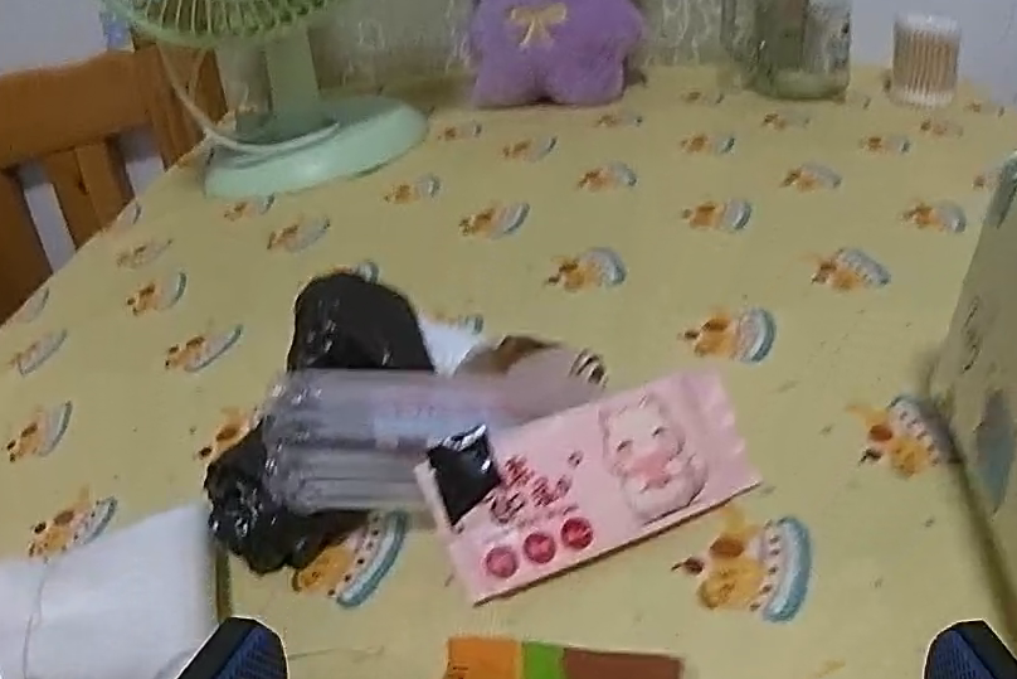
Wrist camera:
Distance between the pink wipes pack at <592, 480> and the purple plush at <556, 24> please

0.444 meters.

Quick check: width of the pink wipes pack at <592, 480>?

0.040 meters.

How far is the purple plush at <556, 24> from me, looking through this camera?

0.530 meters.

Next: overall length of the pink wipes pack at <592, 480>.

0.091 meters.

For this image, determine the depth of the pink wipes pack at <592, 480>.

0.210 meters.

